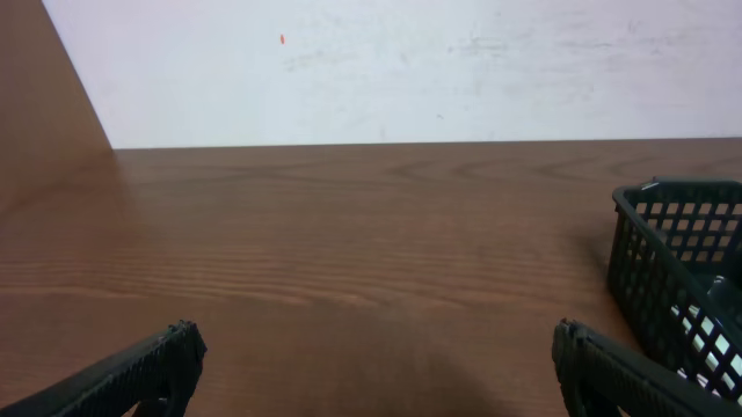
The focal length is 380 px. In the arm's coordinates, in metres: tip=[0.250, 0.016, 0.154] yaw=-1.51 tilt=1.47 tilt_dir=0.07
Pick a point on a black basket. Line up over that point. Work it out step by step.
Black basket: at (678, 207)
Spot straight below the gripper: below the picture
Error right in the picture ≈ 0.244 m
Error up in the picture ≈ 0.198 m
Picture right, in the arm's axes = (cos(yaw), sin(yaw)) = (cos(-1.51), sin(-1.51)) = (0.061, -0.998)
Picture up, in the arm's axes = (-sin(yaw), cos(yaw)) = (0.998, 0.061)
Move = error right × picture right + error up × picture up = 0.244 × (0.061, -0.998) + 0.198 × (0.998, 0.061) = (0.212, -0.231) m
Target = tip + move = (0.250, 0.016) + (0.212, -0.231) = (0.462, -0.215) m
Distance to move = √(0.212² + (-0.231)²) = 0.314 m
Lined up before moving (within 0.02 m)? 0.314 ≥ 0.02, so no
